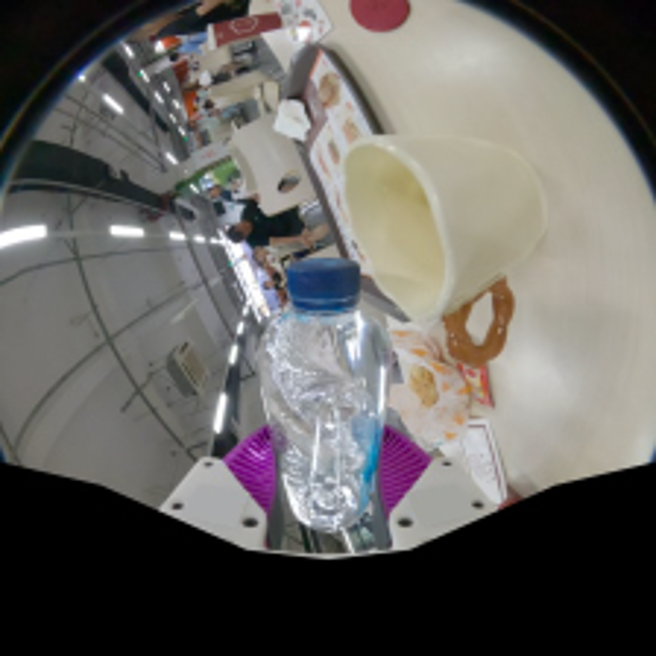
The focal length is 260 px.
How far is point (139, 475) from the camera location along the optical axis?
223.3 cm

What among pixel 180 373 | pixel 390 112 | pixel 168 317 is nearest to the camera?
pixel 390 112

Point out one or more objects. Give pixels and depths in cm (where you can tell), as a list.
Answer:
- pretzel-like snack (478, 323): 21.9 cm
- cream-coloured cup (399, 221): 14.1 cm
- printed wrapper (440, 396): 29.4 cm
- clear plastic water bottle (326, 396)

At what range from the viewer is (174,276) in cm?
522.1

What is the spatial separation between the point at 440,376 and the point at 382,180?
24.1 cm

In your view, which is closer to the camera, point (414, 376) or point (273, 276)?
point (414, 376)

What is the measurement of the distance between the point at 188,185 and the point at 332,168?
6.857 m

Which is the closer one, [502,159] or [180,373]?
[502,159]

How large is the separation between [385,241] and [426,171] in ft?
0.254

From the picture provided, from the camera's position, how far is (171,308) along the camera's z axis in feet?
15.664

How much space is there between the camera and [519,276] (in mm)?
146

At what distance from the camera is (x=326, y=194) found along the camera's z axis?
448mm

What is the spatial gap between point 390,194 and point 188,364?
4.453m

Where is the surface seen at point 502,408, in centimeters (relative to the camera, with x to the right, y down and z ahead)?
(18.8, 8.9, 22.0)

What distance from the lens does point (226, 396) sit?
4612mm

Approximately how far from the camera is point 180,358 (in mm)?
3605

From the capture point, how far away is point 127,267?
352.1 cm

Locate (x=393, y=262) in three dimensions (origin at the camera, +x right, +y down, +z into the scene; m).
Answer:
(0.039, -0.039, 0.147)
